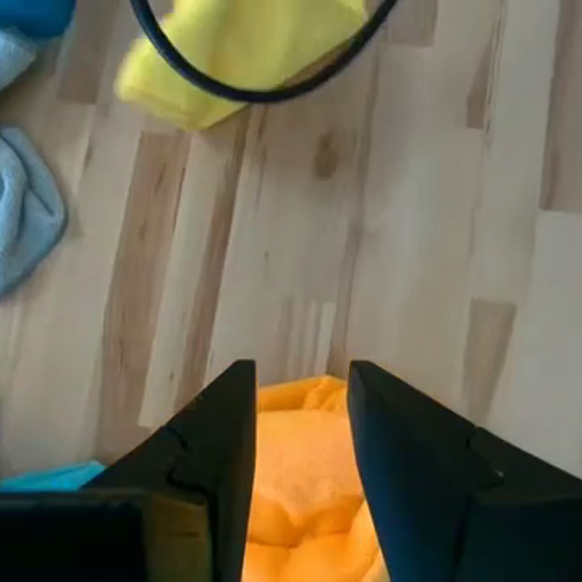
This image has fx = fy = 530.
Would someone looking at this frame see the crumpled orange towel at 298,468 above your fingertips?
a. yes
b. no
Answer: b
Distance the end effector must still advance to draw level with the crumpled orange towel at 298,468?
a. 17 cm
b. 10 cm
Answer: a
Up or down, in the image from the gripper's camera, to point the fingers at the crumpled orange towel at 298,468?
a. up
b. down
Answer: b
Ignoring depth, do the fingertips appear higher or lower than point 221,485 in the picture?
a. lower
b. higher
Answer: b
